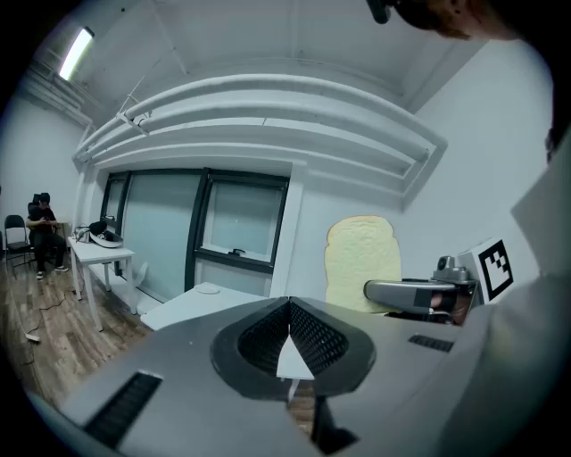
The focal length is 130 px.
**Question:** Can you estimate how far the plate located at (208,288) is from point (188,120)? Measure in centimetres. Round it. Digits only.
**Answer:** 131

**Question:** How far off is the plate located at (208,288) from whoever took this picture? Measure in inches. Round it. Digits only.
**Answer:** 33

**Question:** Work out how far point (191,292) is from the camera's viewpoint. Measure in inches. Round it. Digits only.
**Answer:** 29

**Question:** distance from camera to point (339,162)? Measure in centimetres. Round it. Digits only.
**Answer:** 99

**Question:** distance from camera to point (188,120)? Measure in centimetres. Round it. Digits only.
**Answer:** 75

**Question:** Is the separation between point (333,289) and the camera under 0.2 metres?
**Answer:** Yep.

